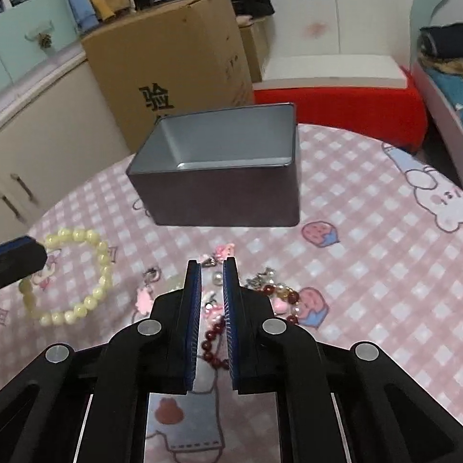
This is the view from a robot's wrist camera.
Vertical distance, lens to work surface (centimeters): 20.3
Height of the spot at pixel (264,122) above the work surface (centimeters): 4.9
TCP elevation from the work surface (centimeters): 9.0
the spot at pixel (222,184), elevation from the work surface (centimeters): 5.3
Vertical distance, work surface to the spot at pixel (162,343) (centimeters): 12.8
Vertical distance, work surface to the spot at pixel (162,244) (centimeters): 0.0
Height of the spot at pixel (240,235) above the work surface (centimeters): 0.0
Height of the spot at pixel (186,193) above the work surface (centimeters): 4.3
